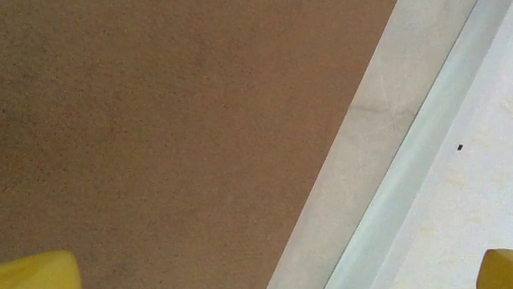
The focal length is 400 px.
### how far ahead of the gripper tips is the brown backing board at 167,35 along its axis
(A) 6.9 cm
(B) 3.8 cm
A

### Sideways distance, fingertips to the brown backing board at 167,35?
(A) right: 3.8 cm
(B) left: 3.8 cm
B

